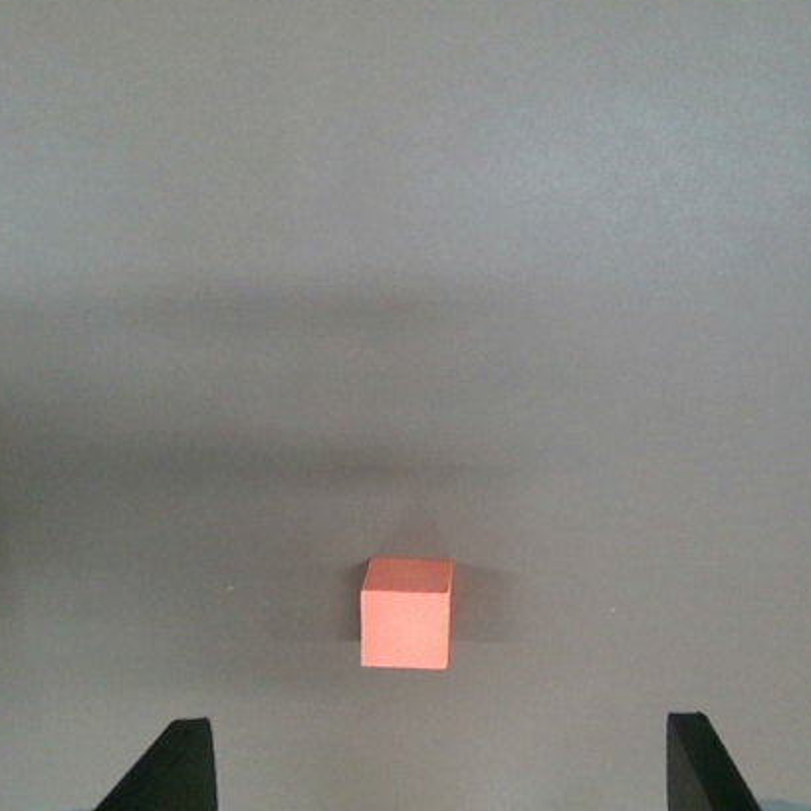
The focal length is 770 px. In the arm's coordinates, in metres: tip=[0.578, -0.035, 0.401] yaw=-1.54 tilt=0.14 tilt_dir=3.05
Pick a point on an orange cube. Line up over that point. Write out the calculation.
Orange cube: pixel (409, 615)
Going straight down, the gripper lands at: (480, 387)
Offset right in the picture ≈ -0.052 m
Offset up in the picture ≈ -0.151 m
Picture right, in the arm's axes = (cos(yaw), sin(yaw)) = (cos(-1.54), sin(-1.54)) = (0.031, -1.000)
Picture up, in the arm's axes = (-sin(yaw), cos(yaw)) = (1.000, 0.031)
Move = offset right · picture right + offset up · picture up = -0.052 · (0.031, -1.000) + (-0.151) · (1.000, 0.031) = (-0.153, 0.047) m
New position = tip + move = (0.578, -0.035) + (-0.153, 0.047) = (0.425, 0.012) m
Length of the move = √((-0.153)² + 0.047²) = 0.160 m
Lined up already (within 0.02 m)? 0.160 ≥ 0.02, so no
